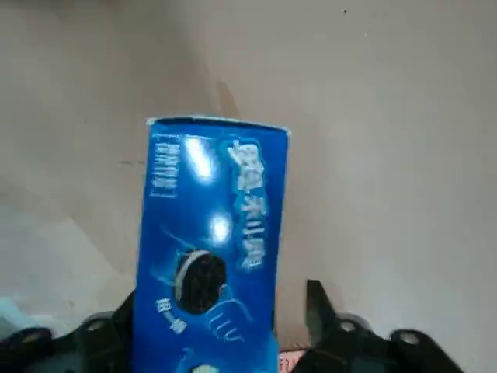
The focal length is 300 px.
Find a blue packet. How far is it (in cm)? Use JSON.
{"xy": [213, 196], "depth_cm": 15.9}
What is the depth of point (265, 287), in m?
0.167
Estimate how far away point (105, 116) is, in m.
0.467
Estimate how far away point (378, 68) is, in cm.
39.9
